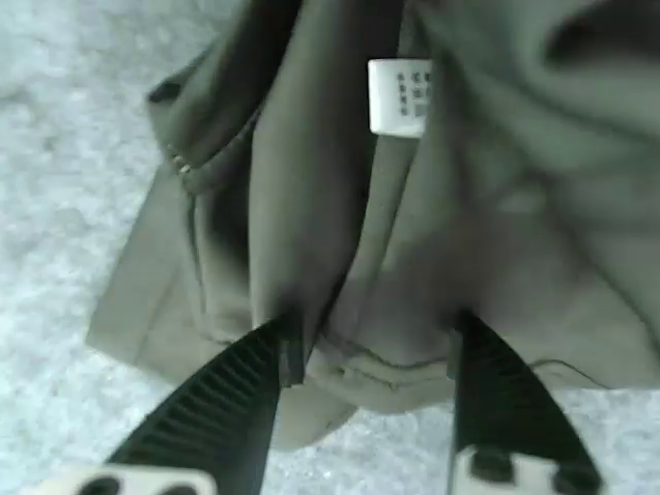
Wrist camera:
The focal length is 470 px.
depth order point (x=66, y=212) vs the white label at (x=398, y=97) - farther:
point (x=66, y=212)
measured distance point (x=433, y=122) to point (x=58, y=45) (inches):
4
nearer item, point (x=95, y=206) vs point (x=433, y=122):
point (x=433, y=122)
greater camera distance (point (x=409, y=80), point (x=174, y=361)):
point (x=174, y=361)
